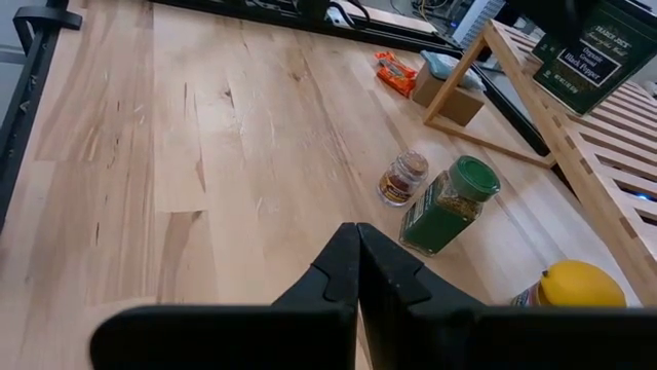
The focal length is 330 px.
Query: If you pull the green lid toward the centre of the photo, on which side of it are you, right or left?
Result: left
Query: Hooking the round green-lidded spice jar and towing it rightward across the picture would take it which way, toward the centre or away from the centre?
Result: away from the centre
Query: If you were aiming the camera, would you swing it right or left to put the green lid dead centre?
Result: right
